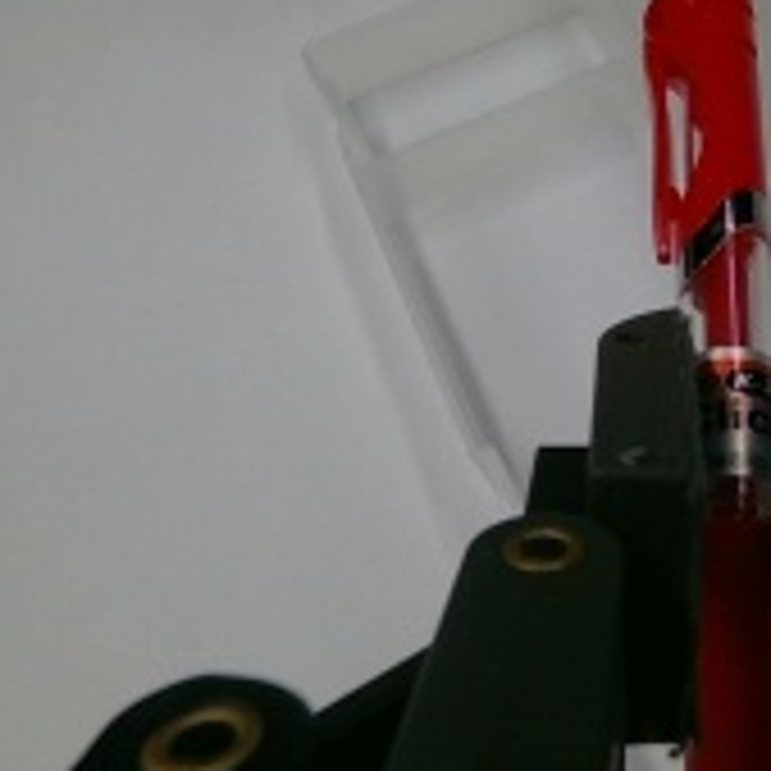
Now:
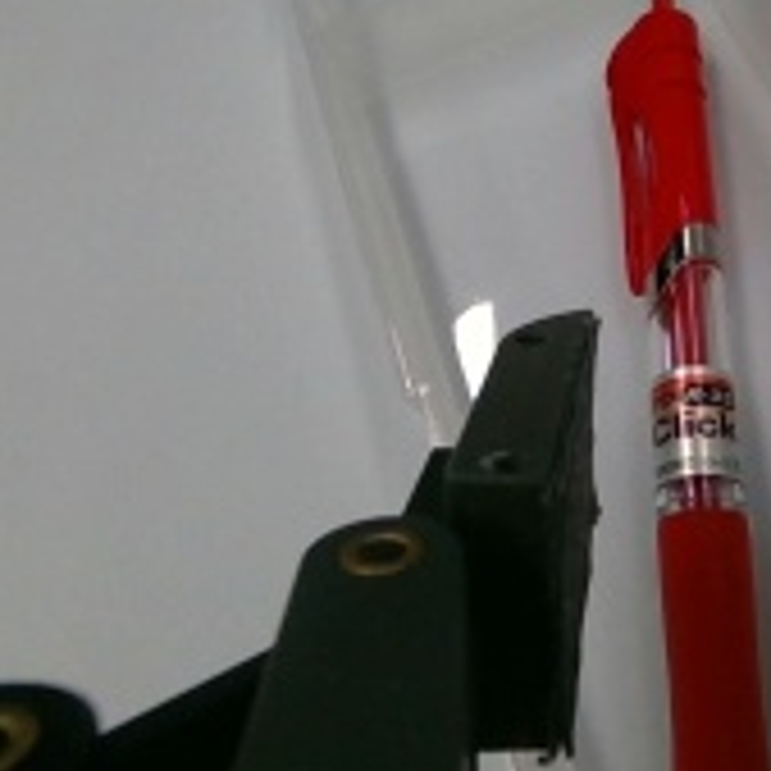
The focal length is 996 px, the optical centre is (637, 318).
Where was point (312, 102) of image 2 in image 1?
[346, 221]
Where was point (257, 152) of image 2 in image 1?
[303, 262]
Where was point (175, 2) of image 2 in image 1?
[213, 133]
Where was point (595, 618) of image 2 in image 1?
hidden
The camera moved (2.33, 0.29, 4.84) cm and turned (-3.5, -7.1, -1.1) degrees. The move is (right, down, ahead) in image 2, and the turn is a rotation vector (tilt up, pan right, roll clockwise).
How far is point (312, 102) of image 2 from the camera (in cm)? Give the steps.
Match in image 1: (346, 221)
Lens distortion: small
With the camera's turn undone = (346, 221) rotated by (3.5, 7.1, 1.1) degrees = (477, 158)
Shift in x = 477 - 312 = 165 px
Pixels from centre = 477 - 637 = -160 px
Depth = (focal length * move right - pixels from centre * move ahead) / shift = (996 * 2.33 - (-160) * 4.84) / 165 = (2320.68 - (-774.4)) / 165 = 3095.08 / 165 = 18.8 cm
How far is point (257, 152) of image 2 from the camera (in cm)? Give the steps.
Match in image 1: (303, 262)
Lens distortion: small
With the camera's turn undone = (303, 262) rotated by (3.5, 7.1, 1.1) degrees = (436, 198)
Shift in x = 436 - 257 = 179 px
Pixels from centre = 436 - 637 = -201 px
Depth = (focal length * move right - pixels from centre * move ahead) / shift = (996 * 2.33 - (-201) * 4.84) / 179 = (2320.68 - (-972.84)) / 179 = 3293.52 / 179 = 18.4 cm
